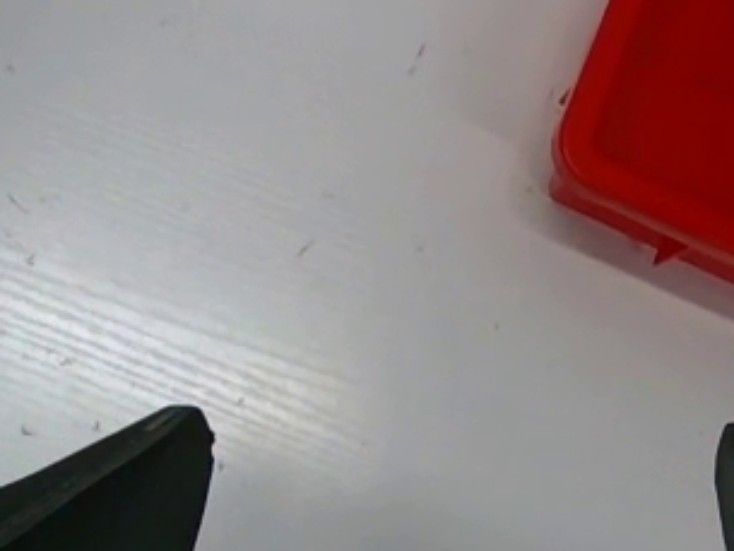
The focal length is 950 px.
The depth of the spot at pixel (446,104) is 43.6 cm.
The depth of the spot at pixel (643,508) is 41.0 cm.
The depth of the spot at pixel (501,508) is 40.4 cm.
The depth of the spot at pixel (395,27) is 44.0 cm.
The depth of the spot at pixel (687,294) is 43.0 cm.
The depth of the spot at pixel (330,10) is 43.8 cm.
